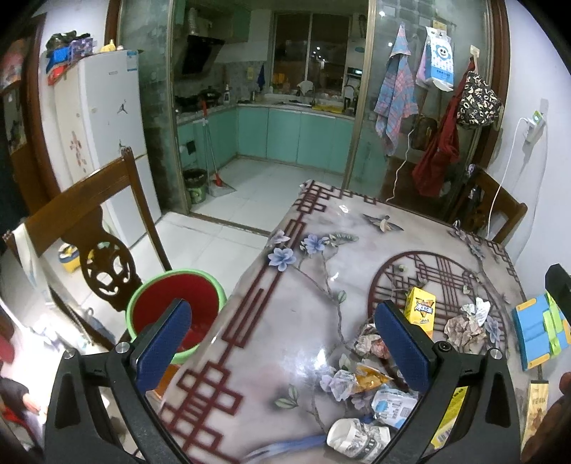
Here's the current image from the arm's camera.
camera range to the spot at pixel (225, 60) (m): 2.402
viewer distance to the red bin at pixel (153, 298) (m): 0.488
the spot at pixel (421, 168) z-depth (m): 0.892
depth excess of the spot at pixel (210, 152) over the spot at pixel (422, 226) (m): 1.429
nearer to lens (the spot at pixel (367, 341) / the spot at pixel (257, 191)): spot at pixel (367, 341)
measured distance the red bin at pixel (153, 298) to the spot at pixel (225, 60) (m): 3.388
the spot at pixel (448, 262) camera distance (m): 0.480
